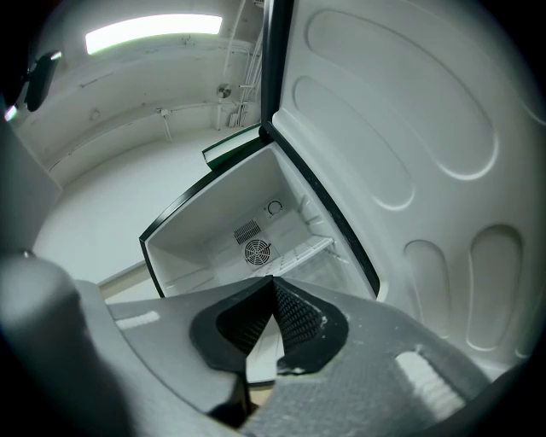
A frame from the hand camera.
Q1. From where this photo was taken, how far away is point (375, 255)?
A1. 4.0in.

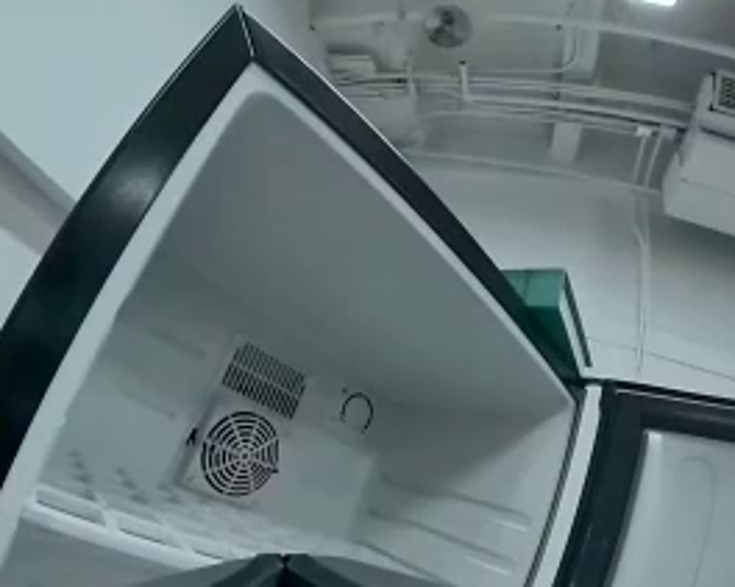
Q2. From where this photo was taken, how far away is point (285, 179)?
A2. 8.4in.

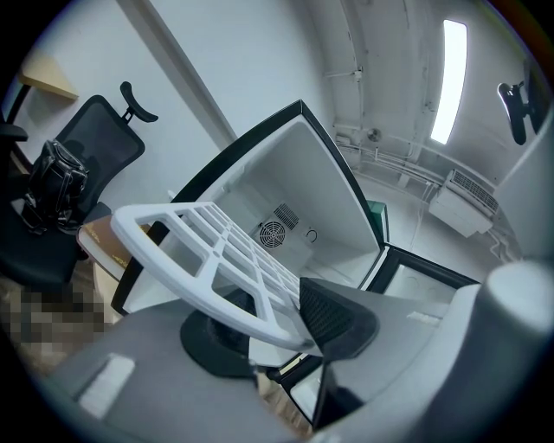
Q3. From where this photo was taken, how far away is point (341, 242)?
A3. 15.5in.

